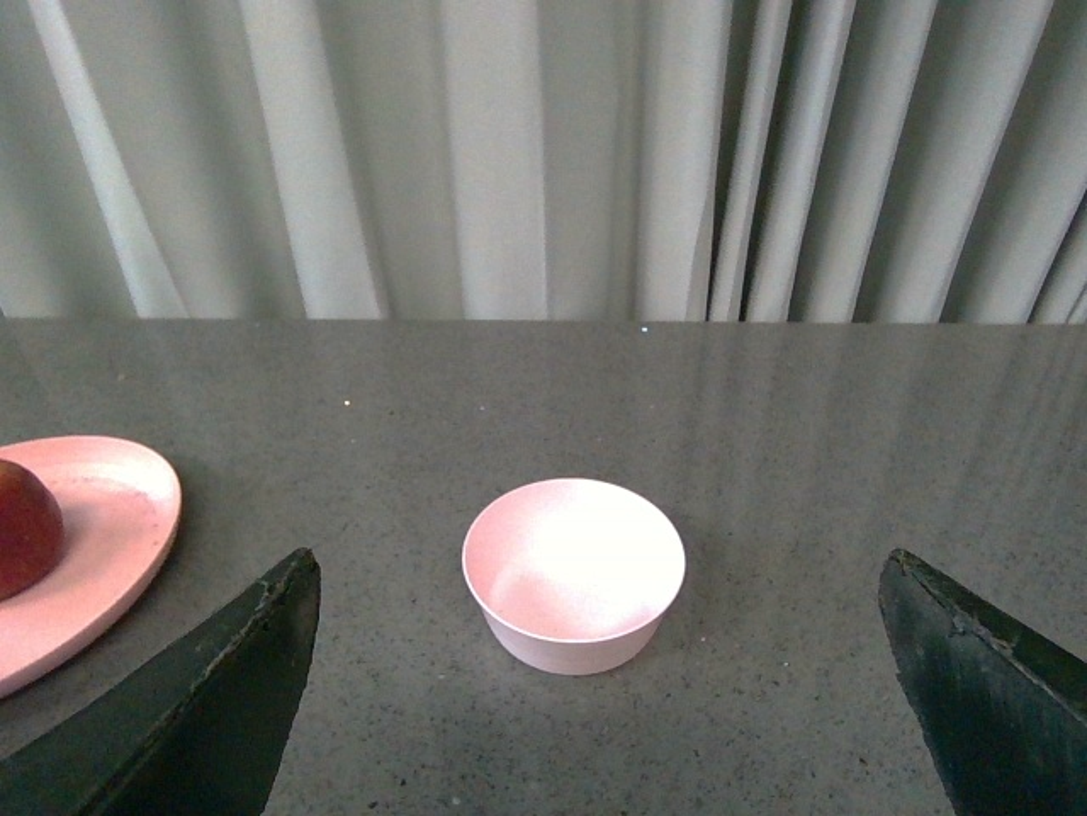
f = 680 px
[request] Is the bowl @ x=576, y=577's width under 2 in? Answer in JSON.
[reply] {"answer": false}
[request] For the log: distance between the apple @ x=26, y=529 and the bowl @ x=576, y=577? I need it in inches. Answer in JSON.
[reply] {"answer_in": 12.6}
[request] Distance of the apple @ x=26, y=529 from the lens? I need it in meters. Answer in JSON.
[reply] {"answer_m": 0.386}
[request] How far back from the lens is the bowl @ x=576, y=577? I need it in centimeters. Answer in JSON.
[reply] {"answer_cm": 41.4}
